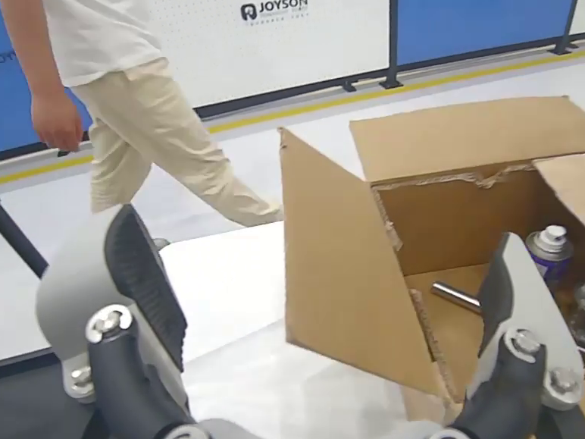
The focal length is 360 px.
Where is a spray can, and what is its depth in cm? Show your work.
Pixel: (551, 249)
Edges: (542, 229), (562, 275)
Apparent span = √((562 − 542)² + (275 − 229)²) = 50 px
True span ≈ 5.1 cm
Distance from the camera = focal length × true span ÷ apparent span = 360 × 5.1 ÷ 50 = 36.7 cm
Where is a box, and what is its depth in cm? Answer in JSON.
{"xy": [453, 177], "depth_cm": 39.1}
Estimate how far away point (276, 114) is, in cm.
229.8
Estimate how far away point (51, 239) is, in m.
1.559
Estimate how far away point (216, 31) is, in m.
2.040
